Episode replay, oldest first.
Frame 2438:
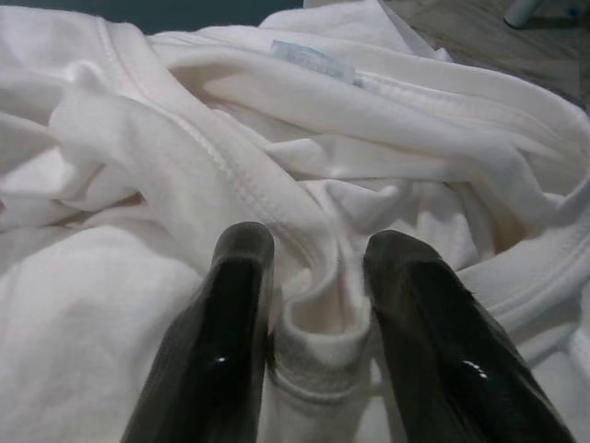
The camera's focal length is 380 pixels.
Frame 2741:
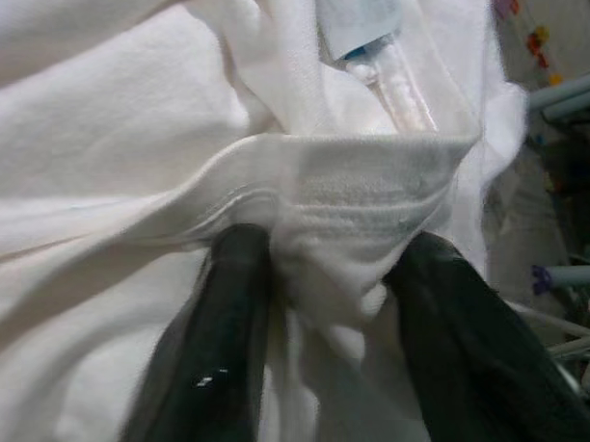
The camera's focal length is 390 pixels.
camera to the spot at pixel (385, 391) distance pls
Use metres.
Close to 0.089 m.

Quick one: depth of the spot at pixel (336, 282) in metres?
That's 0.078 m.

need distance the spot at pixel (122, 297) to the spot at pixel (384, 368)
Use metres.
Just about 0.059 m.

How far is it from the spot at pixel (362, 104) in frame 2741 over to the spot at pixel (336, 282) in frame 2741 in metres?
approx 0.050 m

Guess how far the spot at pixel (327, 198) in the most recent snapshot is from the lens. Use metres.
Close to 0.073 m.

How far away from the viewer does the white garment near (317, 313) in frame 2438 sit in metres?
Approximately 0.086 m.

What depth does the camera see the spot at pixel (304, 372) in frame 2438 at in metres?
Its depth is about 0.074 m.

